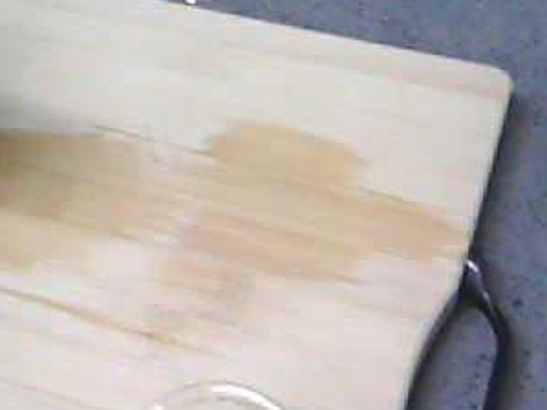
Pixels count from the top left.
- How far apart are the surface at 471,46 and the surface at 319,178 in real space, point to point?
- I'd say 4.2 in.
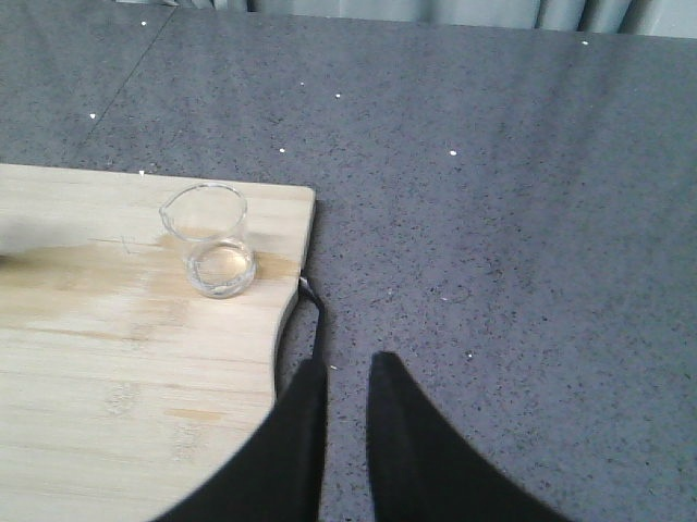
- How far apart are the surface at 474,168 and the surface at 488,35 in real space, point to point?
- I'd say 9.5 in.
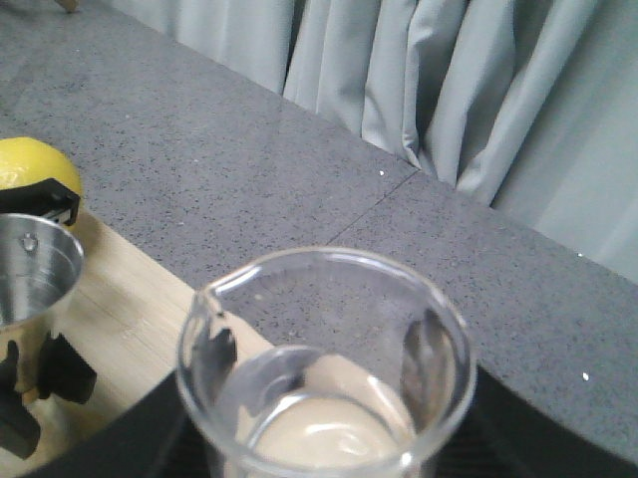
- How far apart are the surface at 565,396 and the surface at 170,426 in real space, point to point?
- I'd say 13.4 in.
